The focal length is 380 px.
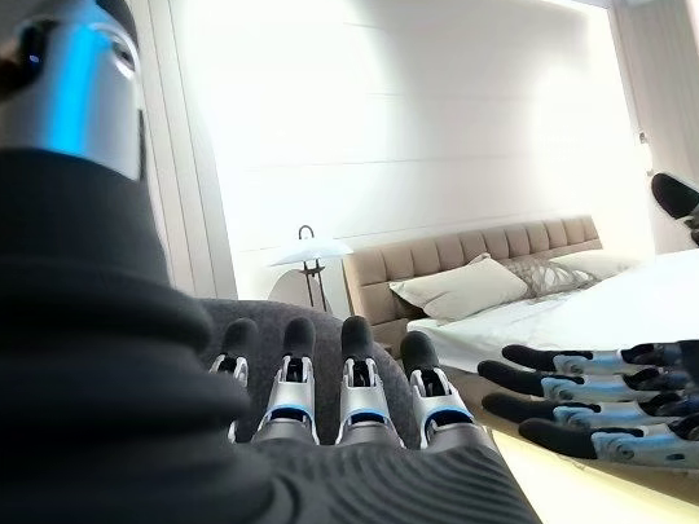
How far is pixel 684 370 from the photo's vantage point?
0.661 ft

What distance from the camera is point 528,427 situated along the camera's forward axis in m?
0.206

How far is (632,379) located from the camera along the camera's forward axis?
0.698 ft

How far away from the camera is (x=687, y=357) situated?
0.205 metres

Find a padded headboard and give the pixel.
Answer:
[497,251]

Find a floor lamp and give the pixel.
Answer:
[310,254]
